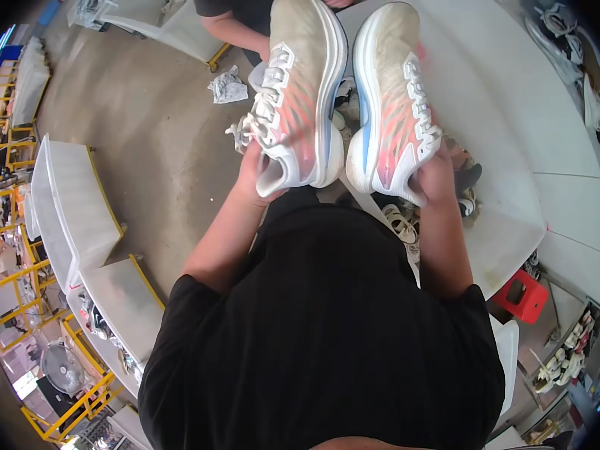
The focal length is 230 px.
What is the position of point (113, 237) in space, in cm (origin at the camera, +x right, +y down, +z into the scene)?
(-184.9, 10.3, 172.9)

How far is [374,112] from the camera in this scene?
0.226m

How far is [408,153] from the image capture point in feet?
0.733

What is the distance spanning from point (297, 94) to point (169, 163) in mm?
1873

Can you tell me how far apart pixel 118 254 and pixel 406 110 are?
279.2 cm

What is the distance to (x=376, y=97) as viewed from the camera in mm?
209

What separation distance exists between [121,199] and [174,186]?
852 millimetres

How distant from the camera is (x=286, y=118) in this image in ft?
0.714

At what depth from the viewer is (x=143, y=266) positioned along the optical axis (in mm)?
1933

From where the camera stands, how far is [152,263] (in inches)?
74.82

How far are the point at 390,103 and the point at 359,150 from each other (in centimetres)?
7.3

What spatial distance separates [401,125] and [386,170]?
0.058 metres

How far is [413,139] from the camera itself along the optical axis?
8.40 inches

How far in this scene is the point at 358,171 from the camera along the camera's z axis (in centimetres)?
27.5

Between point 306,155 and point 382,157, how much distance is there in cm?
8.8

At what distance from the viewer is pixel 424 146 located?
0.212 meters

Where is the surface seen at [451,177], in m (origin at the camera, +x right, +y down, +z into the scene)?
(0.201, -0.064, 0.252)

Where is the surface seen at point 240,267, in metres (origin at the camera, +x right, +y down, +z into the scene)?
(-0.088, 0.064, 0.333)
